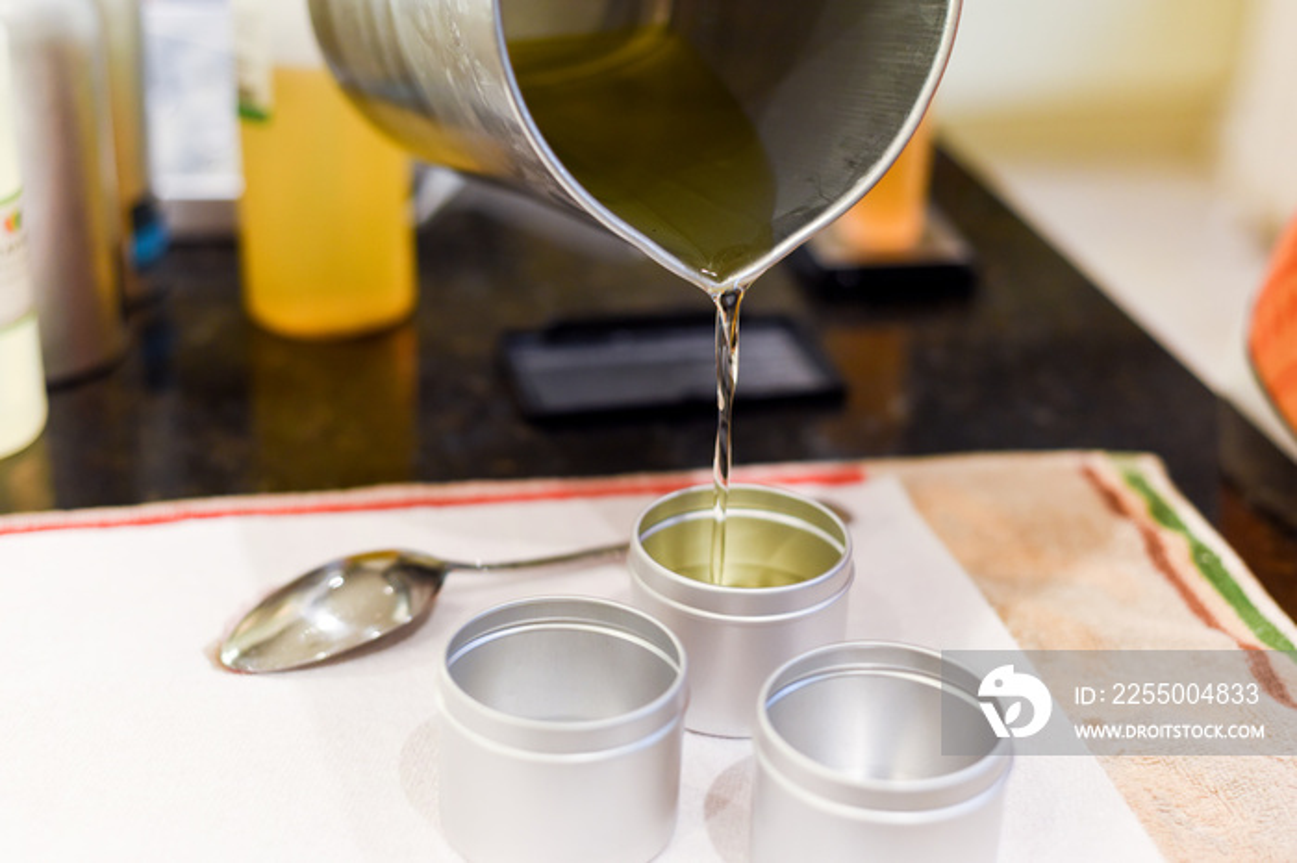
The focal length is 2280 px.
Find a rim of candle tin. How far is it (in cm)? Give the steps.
Location: (877, 787)
Endpoints: (758, 699), (1010, 765)
Size in pixels = √((1010 − 758)² + (765 − 699)²) = 260 px
Physical size ≈ 6.5 cm
Distance = focal length × physical size ÷ size in pixels = 2280 × 6.5 ÷ 260 = 57.0 cm
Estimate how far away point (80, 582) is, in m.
0.693
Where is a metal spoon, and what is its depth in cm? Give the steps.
Location: (354, 606)
Endpoints: (217, 650), (625, 547)
Size in pixels = √((625 − 217)² + (650 − 547)²) = 421 px
Physical size ≈ 12.5 cm
Distance = focal length × physical size ÷ size in pixels = 2280 × 12.5 ÷ 421 = 67.7 cm
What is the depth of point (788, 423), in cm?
83.3
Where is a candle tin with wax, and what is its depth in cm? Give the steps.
Location: (751, 595)
Endpoints: (712, 734), (762, 486)
Size in pixels = √((762 − 712)² + (734 − 486)²) = 253 px
Physical size ≈ 7.1 cm
Distance = focal length × physical size ÷ size in pixels = 2280 × 7.1 ÷ 253 = 64.0 cm
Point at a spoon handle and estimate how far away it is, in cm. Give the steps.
Location: (549, 560)
Endpoints: (451, 567), (625, 550)
Size in pixels = √((625 − 451)² + (567 − 550)²) = 175 px
Physical size ≈ 5.5 cm
Distance = focal length × physical size ÷ size in pixels = 2280 × 5.5 ÷ 175 = 71.7 cm
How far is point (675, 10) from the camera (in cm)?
77.1
